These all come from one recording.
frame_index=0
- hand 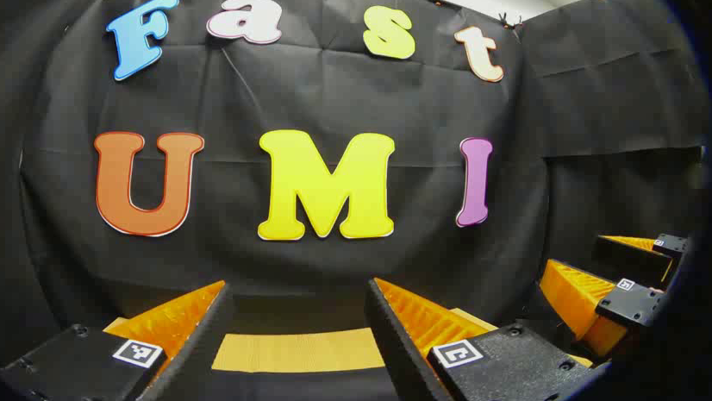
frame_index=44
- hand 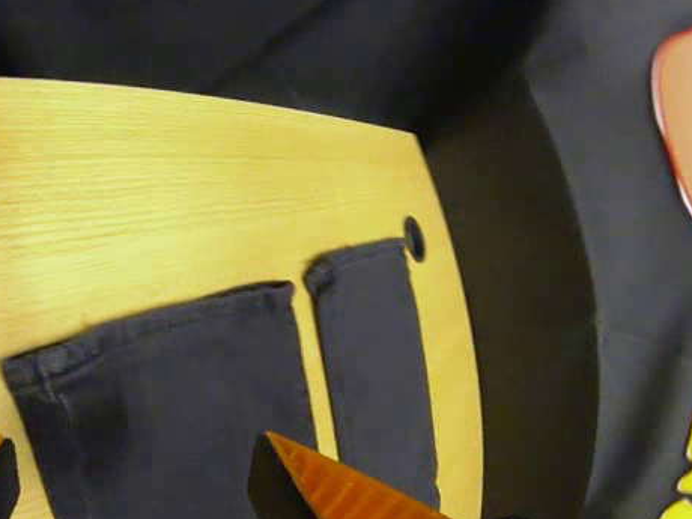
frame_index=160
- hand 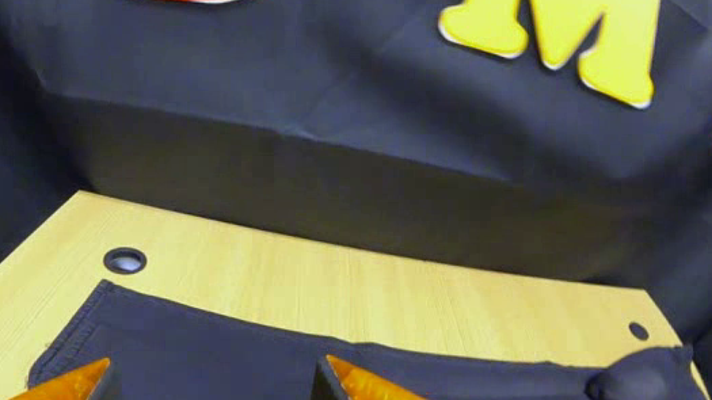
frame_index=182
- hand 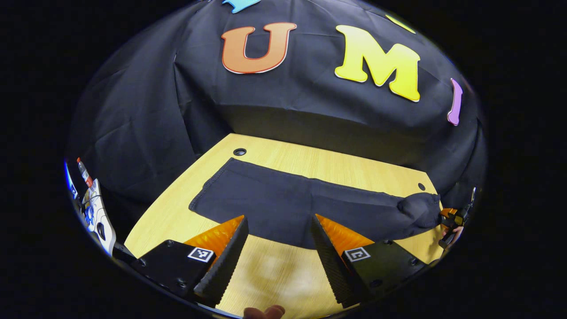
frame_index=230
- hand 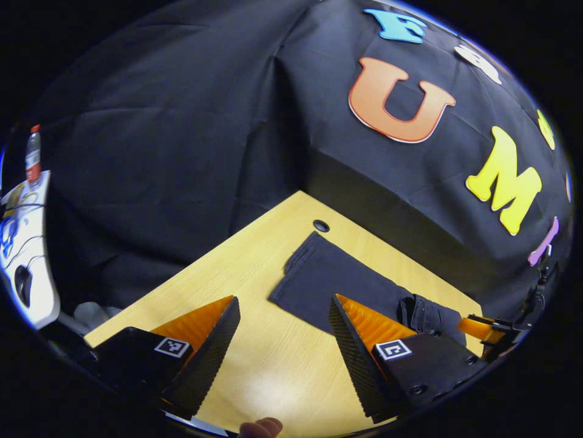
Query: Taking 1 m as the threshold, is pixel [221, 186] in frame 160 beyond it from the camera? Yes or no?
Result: No
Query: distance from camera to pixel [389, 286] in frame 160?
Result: Pixel [389, 286] in frame 160 sits about 0.57 m away.
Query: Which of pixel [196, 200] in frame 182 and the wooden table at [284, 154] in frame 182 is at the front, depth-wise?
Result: Pixel [196, 200] in frame 182 is nearer the lens.
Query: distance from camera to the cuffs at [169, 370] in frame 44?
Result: I'd say 0.22 m.
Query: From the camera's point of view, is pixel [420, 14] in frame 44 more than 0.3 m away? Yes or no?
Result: Yes
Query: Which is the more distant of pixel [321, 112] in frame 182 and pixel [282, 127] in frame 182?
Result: Pixel [282, 127] in frame 182 is further.
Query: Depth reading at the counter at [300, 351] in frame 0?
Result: About 0.59 m from the camera.
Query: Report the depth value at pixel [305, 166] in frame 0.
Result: 0.58 m or so.
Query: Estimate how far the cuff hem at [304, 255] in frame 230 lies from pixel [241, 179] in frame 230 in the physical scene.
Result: My estimate is 0.43 m.
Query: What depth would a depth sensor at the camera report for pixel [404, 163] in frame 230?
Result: Its depth is about 0.45 m.
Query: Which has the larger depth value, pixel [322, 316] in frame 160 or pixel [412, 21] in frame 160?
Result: Pixel [322, 316] in frame 160 sits farther back.
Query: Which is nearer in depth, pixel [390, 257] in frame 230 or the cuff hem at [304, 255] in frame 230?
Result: The cuff hem at [304, 255] in frame 230 is closest.
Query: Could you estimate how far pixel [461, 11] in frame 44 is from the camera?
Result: Looks like 0.57 m.
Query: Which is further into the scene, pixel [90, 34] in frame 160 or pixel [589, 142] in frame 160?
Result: I'd go with pixel [589, 142] in frame 160.
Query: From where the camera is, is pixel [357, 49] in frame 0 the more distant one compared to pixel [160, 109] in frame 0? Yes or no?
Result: Yes
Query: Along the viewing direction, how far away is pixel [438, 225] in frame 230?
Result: Somewhere near 0.47 m.
